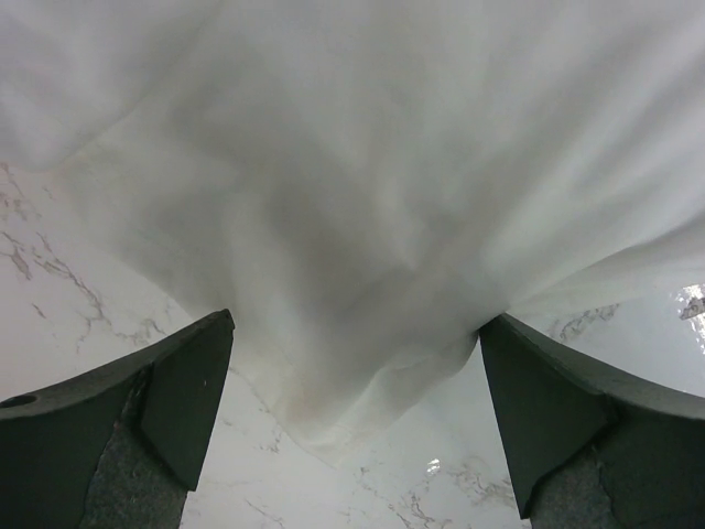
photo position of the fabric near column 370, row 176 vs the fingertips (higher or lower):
higher
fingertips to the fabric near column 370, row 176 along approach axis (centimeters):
2.4
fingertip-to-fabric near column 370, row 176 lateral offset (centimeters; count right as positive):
0.5
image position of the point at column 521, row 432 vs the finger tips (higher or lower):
lower
